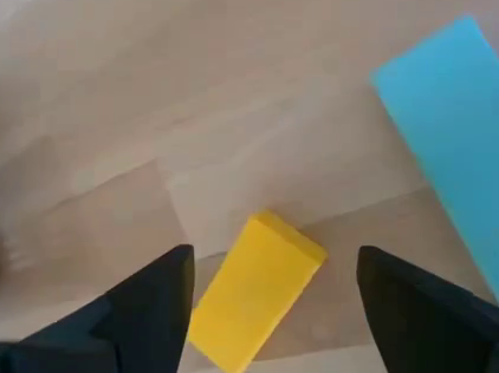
1. If the yellow block at pixel (254,292) tows the teal block at pixel (486,176) behind it, which way is the pair heading in the image, left or right?
Left.
2. If a push sent the yellow block at pixel (254,292) sliding toward the teal block at pixel (486,176), which direction would it head from the camera's viewpoint, right or left?
Right.
